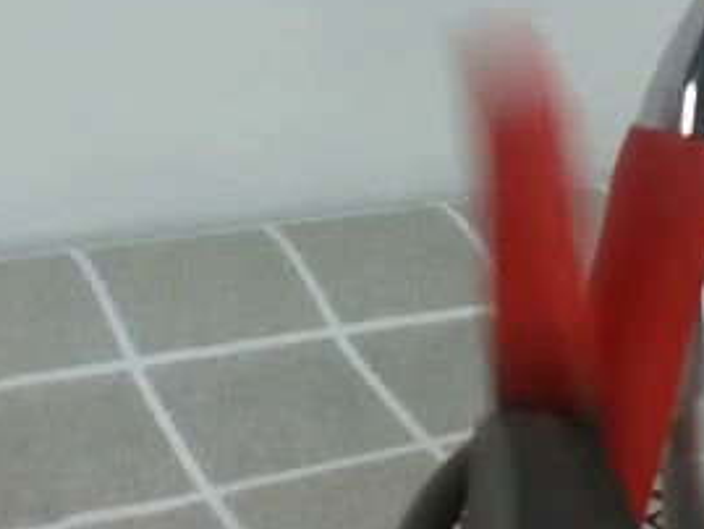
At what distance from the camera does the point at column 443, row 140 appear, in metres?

About 0.425 m

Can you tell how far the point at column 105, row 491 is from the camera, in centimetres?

About 32.2 cm

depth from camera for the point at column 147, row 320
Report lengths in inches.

About 14.7 in

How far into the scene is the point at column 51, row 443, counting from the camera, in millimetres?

About 330 mm

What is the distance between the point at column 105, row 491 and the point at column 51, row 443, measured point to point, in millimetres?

About 18 mm

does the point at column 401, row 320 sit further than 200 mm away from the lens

Yes

